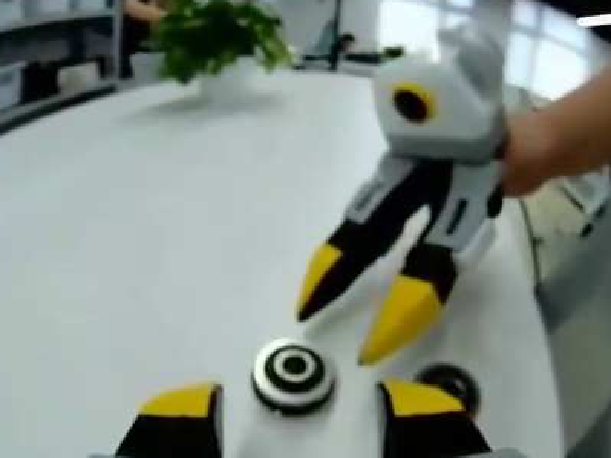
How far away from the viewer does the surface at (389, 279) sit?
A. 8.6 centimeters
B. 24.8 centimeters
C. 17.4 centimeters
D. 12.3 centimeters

B

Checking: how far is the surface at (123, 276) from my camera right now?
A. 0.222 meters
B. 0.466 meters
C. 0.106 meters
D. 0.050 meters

A

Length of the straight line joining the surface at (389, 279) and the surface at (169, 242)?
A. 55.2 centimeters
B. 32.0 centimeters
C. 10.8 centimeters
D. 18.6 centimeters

D

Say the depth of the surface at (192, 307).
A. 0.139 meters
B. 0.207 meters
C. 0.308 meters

B

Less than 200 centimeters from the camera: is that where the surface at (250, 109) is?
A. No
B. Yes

B

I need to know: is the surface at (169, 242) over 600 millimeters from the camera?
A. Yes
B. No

B

